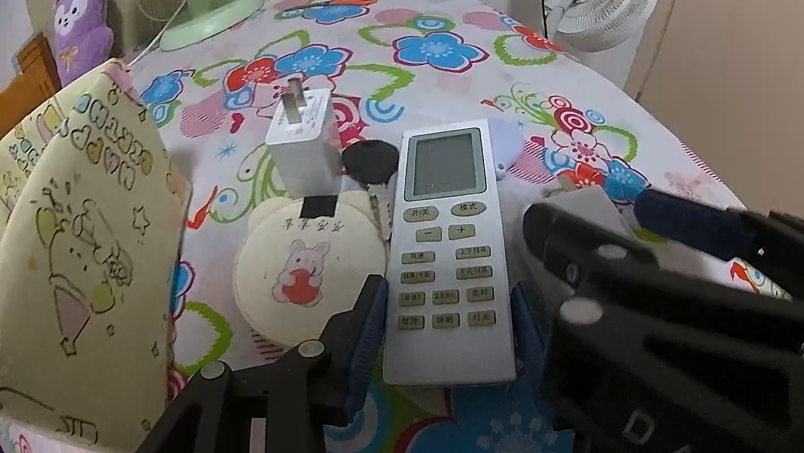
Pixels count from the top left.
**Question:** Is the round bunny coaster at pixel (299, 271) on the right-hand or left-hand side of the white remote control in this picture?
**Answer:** Left

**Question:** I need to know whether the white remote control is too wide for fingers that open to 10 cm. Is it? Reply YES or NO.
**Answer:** NO

